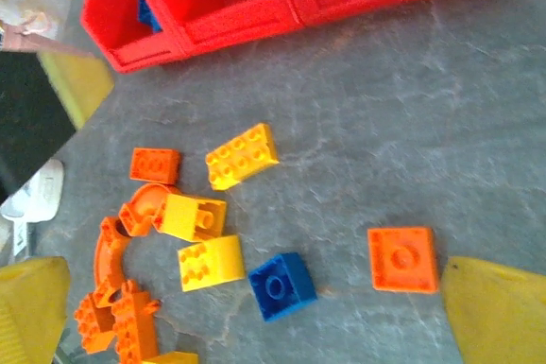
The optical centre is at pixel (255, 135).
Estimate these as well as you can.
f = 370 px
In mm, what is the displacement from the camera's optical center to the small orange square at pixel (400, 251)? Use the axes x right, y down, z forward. [78, 62, 197]
